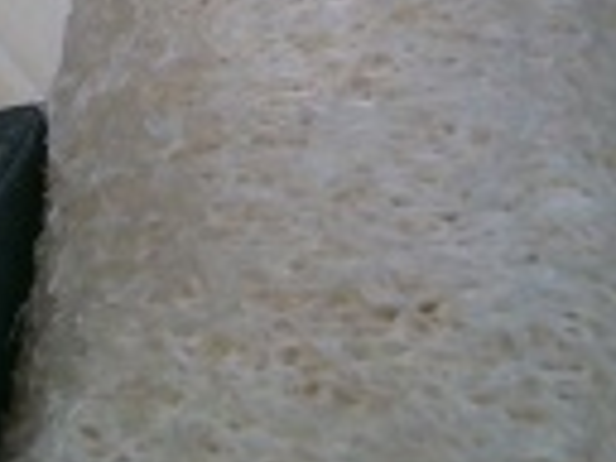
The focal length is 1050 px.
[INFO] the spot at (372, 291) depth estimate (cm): 6.9
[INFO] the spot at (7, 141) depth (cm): 8.9
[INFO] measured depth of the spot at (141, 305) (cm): 7.4
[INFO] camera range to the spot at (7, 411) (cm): 8.0
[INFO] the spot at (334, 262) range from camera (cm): 7.0
